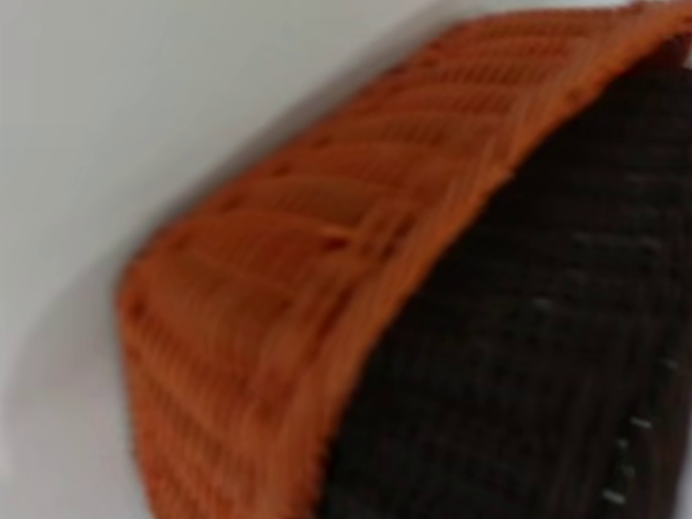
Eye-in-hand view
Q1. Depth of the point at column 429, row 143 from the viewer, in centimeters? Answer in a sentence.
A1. Seen from the camera, the point at column 429, row 143 lies at a depth of 25.0 centimeters.

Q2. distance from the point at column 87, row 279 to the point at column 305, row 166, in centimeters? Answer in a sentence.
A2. The actual distance between the point at column 87, row 279 and the point at column 305, row 166 is close to 7.7 centimeters.

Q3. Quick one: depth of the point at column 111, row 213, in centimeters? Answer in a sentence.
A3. Along the camera's viewing axis, the point at column 111, row 213 is 24.0 centimeters out.

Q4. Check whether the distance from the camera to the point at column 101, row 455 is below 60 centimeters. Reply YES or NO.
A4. YES.

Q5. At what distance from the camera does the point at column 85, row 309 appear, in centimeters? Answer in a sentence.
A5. The depth of the point at column 85, row 309 is 25.1 centimeters.

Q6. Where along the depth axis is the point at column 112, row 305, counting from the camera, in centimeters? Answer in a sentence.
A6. In camera coordinates, the point at column 112, row 305 has a depth of 26.0 centimeters.

